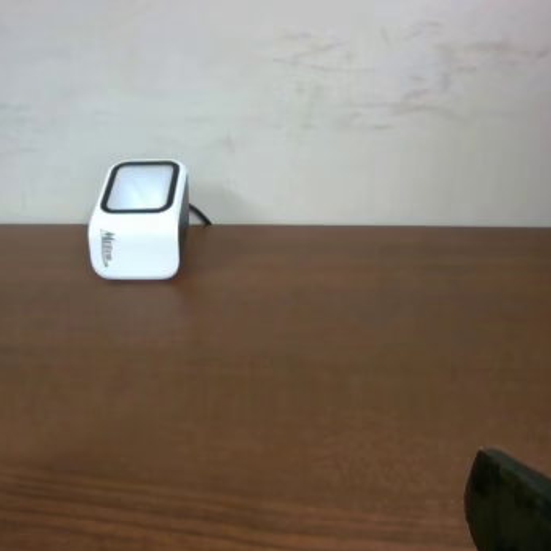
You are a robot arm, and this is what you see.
Given the gripper's current pointing direction, how far ahead of the fingertips is the white barcode scanner @ <143, 207>?
=> About 43.0 centimeters.
Give the lateral move that would center the gripper on the white barcode scanner @ <143, 207>.
=> 7.7 centimeters to the left.
